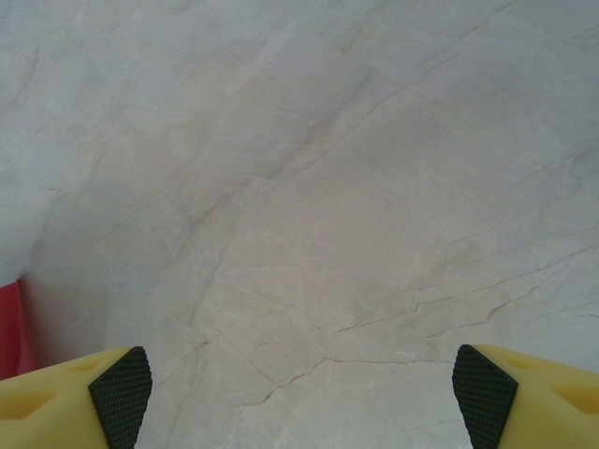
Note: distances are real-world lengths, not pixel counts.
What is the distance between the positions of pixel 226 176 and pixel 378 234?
109 mm

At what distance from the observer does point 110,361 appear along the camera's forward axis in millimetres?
79

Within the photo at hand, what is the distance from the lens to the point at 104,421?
0.074m

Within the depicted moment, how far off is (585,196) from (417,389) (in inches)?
4.95

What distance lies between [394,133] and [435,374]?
0.133 metres

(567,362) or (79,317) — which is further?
(79,317)

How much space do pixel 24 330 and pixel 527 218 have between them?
38.4 centimetres

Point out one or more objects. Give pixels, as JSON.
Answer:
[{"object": "paper", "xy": [8, 327]}]

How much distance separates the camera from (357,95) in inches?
8.61

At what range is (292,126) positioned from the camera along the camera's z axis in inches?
9.19

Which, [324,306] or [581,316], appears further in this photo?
[324,306]

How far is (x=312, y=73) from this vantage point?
0.759ft

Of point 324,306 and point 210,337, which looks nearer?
point 324,306

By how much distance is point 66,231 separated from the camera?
1.000ft

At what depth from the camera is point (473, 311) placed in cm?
18.7

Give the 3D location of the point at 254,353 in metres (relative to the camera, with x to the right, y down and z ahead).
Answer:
(-0.026, 0.080, 0.231)

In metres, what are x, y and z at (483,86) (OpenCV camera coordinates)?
(0.100, -0.074, 0.193)

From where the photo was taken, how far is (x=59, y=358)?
29.7 cm
